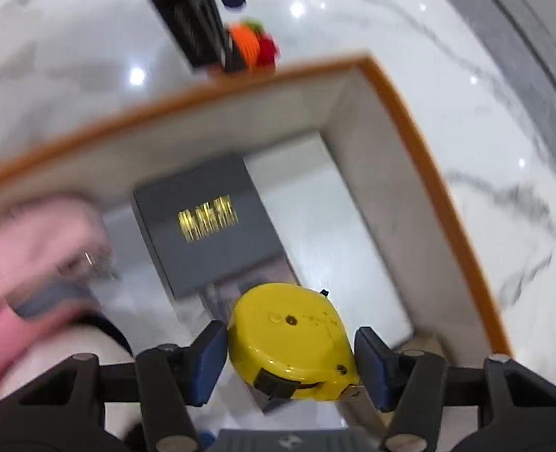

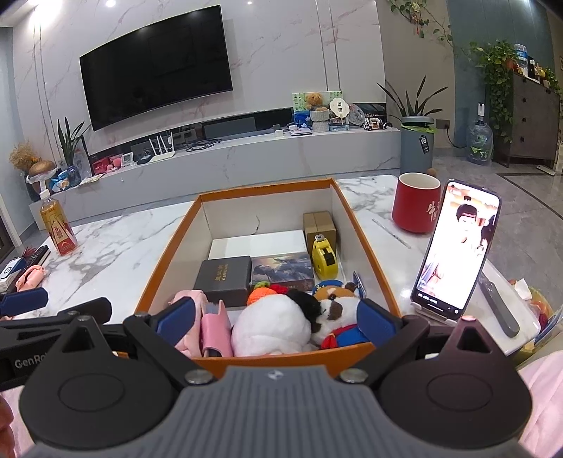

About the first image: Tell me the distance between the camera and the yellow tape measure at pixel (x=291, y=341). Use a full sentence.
In camera coordinates, the yellow tape measure at pixel (x=291, y=341) has a depth of 121 mm.
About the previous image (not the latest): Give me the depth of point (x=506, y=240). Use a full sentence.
The distance from the camera to point (x=506, y=240) comes out to 325 mm.
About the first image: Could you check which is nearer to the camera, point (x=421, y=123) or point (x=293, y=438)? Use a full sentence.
In the comparison between point (x=421, y=123) and point (x=293, y=438), the closer to the camera is point (x=293, y=438).
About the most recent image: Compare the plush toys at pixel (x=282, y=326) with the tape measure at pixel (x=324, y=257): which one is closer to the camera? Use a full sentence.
Comparing the plush toys at pixel (x=282, y=326) and the tape measure at pixel (x=324, y=257), the smaller distance from the camera belongs to the plush toys.
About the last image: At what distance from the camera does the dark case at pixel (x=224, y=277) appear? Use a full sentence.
The dark case at pixel (x=224, y=277) has a depth from the camera of 316 mm.
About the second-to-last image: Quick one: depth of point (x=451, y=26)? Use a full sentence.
The distance between the lens and point (x=451, y=26) is 397 mm.
